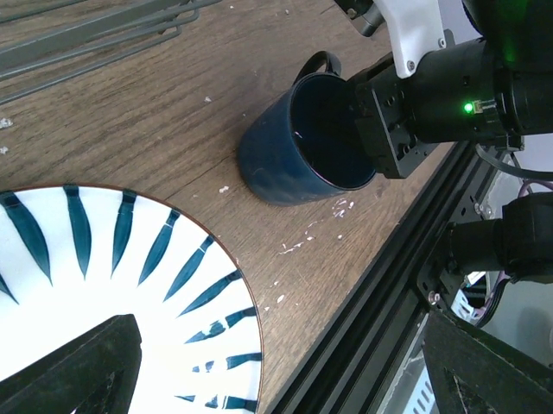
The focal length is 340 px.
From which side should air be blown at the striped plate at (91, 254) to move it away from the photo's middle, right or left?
right
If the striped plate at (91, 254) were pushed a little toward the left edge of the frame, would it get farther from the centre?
yes
